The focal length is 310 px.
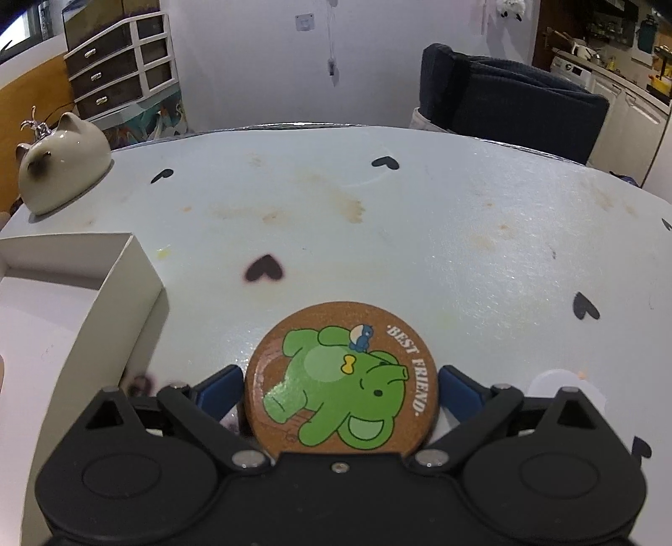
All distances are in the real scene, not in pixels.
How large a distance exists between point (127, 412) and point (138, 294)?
0.136 m

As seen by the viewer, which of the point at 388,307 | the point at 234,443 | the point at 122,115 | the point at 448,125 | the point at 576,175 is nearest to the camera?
the point at 234,443

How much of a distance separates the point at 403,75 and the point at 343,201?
0.775m

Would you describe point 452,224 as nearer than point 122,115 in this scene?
Yes

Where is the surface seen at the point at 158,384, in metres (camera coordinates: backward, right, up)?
(-0.156, -0.109, -0.055)

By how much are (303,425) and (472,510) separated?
8.4 centimetres

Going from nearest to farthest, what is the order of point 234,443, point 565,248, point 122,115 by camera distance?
point 234,443 < point 565,248 < point 122,115

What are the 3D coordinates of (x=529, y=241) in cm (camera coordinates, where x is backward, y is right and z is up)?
(-22.1, 15.2, 4.1)

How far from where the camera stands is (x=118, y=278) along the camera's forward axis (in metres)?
0.151

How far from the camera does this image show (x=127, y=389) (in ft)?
0.497

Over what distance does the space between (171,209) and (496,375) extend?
0.987 feet

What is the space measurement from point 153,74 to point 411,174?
0.948 m

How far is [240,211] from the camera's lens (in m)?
0.251

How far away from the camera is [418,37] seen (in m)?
0.653

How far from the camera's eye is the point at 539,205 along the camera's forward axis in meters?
0.252

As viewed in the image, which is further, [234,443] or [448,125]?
[448,125]

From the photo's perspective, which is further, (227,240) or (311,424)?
(227,240)

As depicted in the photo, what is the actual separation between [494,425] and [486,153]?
33.8cm

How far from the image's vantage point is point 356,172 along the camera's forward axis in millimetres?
282

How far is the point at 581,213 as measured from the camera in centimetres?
24.8

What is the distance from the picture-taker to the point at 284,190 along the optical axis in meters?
0.268

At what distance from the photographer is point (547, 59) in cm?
174.7

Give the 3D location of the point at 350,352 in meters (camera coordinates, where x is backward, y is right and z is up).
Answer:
(-0.131, 0.003, -0.026)
